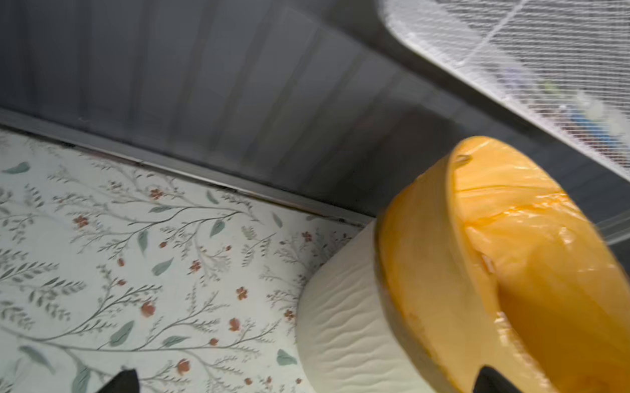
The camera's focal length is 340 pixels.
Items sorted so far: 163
1. Give the depth of the spot at (344, 353) relative to the camera. (Unit: m) Digits only.
0.372
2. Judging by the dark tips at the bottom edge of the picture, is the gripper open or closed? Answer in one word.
Open
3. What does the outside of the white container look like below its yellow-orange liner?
It has a rippled, wavy texture.
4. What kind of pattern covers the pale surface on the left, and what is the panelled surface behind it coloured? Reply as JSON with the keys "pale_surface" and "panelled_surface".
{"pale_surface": "floral", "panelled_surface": "grey"}
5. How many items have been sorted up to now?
So far, 163 items have been sorted.
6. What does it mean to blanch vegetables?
Boil briefly, then cool in iced water
